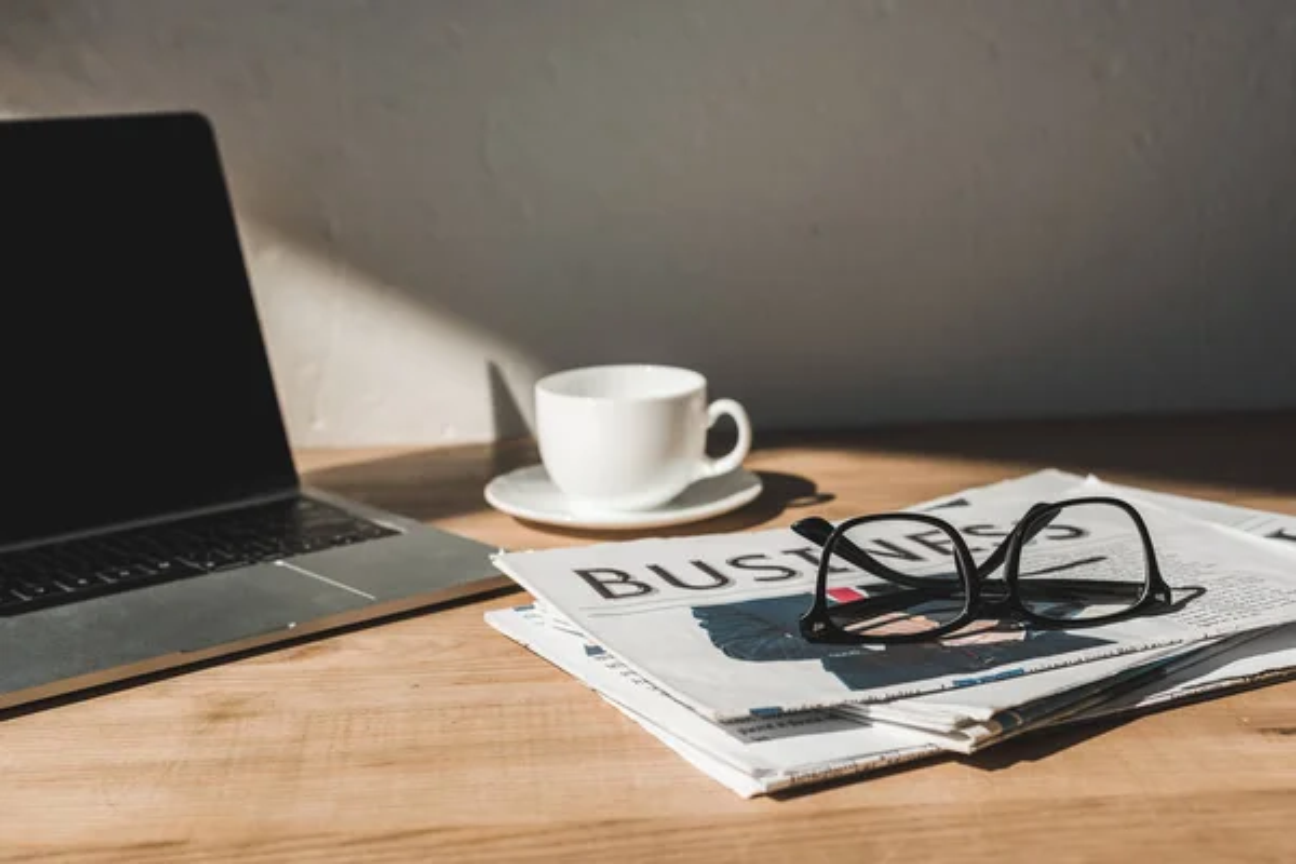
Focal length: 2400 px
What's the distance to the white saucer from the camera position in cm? 115.5
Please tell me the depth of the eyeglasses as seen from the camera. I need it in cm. 96.0
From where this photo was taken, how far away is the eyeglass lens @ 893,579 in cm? 96.9
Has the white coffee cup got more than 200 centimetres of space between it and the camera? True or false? False.
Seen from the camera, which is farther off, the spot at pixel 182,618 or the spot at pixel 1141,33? spot at pixel 1141,33
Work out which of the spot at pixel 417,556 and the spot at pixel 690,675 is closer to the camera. spot at pixel 690,675
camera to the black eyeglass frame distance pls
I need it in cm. 94.4
